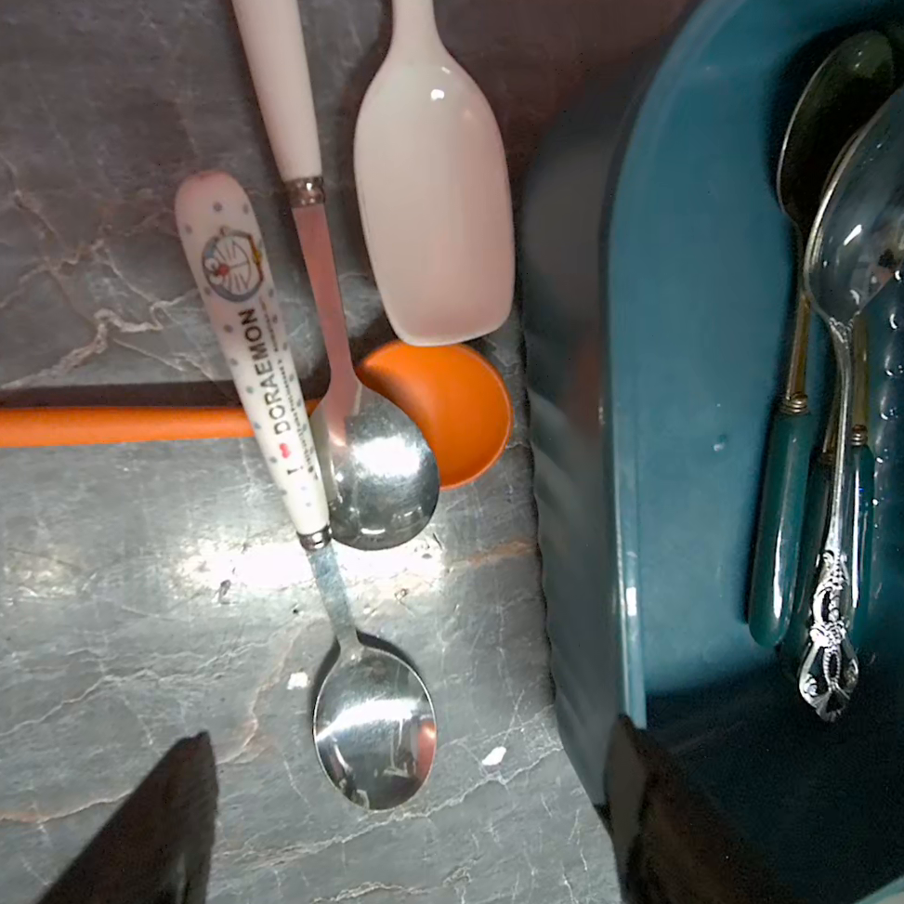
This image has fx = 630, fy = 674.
Prompt: From the tips of the fingers, how far forward along the approach axis is the orange spoon at [443, 381]? A rough figure will do. Answer in a sentence.
Response: Along where the gripper points, the separation between its tips and the orange spoon at [443, 381] is 0.08 meters.

Prompt: What translation, sideways and vertical only, points the jaws at the orange spoon at [443, 381]? A rough figure will do. Answer in a sentence.
Response: The gripper is lined up with the orange spoon at [443, 381] once it moves 0.01 meters right and 0.02 meters up.

